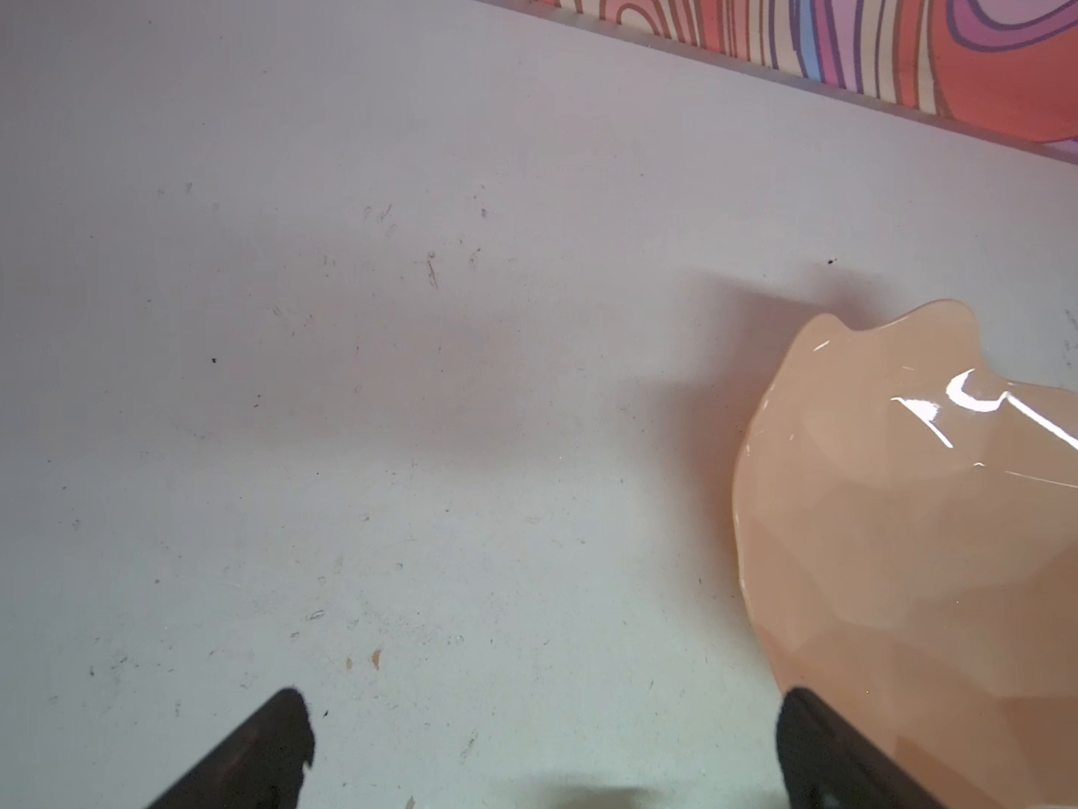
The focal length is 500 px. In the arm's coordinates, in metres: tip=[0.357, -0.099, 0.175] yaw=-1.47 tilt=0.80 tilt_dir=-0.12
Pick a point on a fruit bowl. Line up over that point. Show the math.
Fruit bowl: pixel (946, 591)
Spot straight below the gripper: (461, 654)
Gap right in the picture ≈ 0.288 m
Gap up in the picture ≈ 0.026 m
Picture right, in the arm's axes = (cos(yaw), sin(yaw)) = (cos(-1.47), sin(-1.47)) = (0.101, -0.995)
Picture up, in the arm's axes = (-sin(yaw), cos(yaw)) = (0.995, 0.101)
Move = gap right × picture right + gap up × picture up = 0.288 × (0.101, -0.995) + 0.026 × (0.995, 0.101) = (0.055, -0.284) m
Goal = tip + move = (0.357, -0.099) + (0.055, -0.284) = (0.412, -0.383) m
Length of the move = √(0.055² + (-0.284)²) = 0.289 m
Lined up before moving (within 0.02 m)? 0.289 ≥ 0.02, so no
